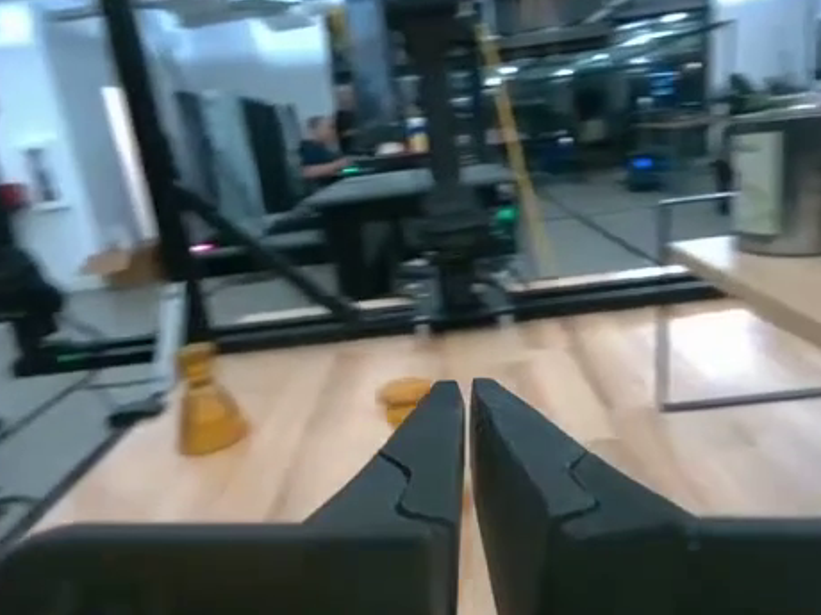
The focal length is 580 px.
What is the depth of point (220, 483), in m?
0.480
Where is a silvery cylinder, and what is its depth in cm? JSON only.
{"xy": [791, 139], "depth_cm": 35.8}
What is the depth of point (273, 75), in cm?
532.3
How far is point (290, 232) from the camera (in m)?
1.349
